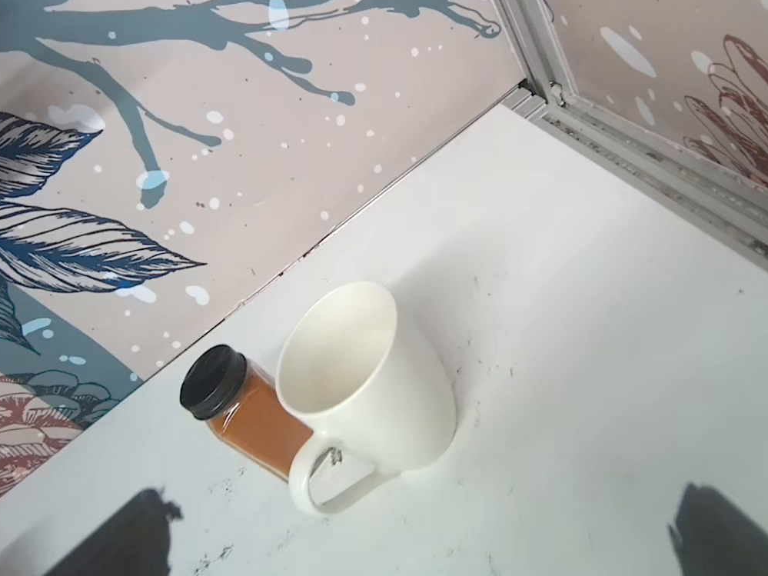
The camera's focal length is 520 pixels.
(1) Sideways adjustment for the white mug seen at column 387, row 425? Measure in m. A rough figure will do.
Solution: The lateral offset of the white mug seen at column 387, row 425 from the gripper fingertips is 0.02 m to the left.
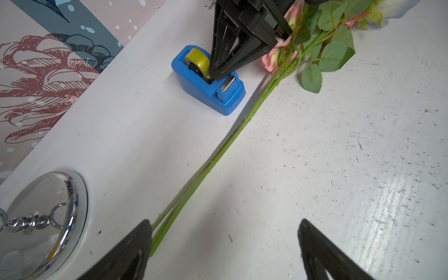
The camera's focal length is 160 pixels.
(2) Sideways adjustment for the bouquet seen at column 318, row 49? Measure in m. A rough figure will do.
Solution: The lateral offset of the bouquet seen at column 318, row 49 from the gripper fingertips is 0.13 m to the right.
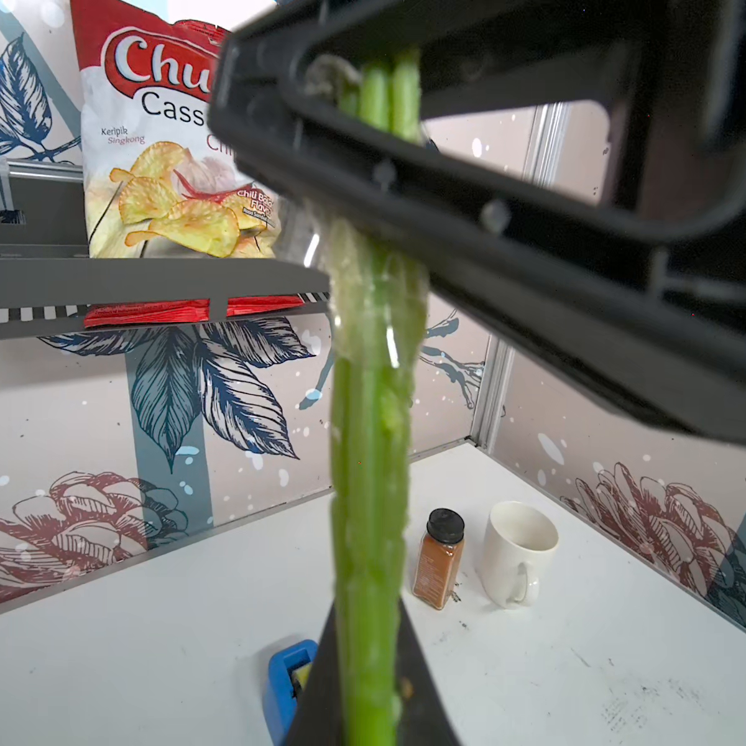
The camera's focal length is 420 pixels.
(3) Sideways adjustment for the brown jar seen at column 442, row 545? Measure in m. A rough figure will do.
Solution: The lateral offset of the brown jar seen at column 442, row 545 from the gripper fingertips is 0.09 m to the right.
